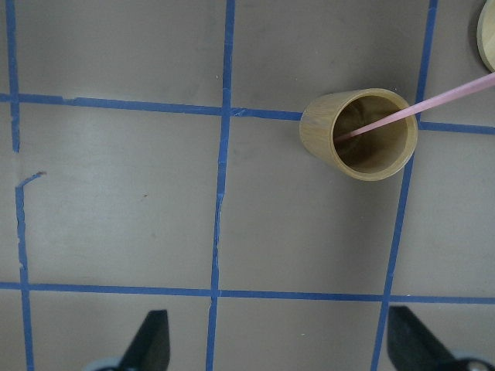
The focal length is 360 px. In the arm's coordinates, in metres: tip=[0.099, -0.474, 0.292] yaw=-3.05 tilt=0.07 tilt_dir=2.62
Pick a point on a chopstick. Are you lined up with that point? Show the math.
Chopstick: at (432, 100)
Spot straight below the gripper: (244, 195)
Offset right in the picture ≈ 0.146 m
Offset up in the picture ≈ 0.101 m
Picture right, in the arm's axes = (cos(yaw), sin(yaw)) = (cos(-3.05), sin(-3.05)) = (-0.996, -0.091)
Picture up, in the arm's axes = (-sin(yaw), cos(yaw)) = (0.091, -0.996)
Move = offset right * picture right + offset up * picture up = 0.146 * (-0.996, -0.091) + 0.101 * (0.091, -0.996) = (-0.136, -0.114) m
Goal = tip + move = (0.099, -0.474) + (-0.136, -0.114) = (-0.037, -0.588) m
Distance to move = sqrt((-0.136)^2 + (-0.114)^2) = 0.177 m
Lined up (within 0.02 m)? 0.177 >= 0.02, so no
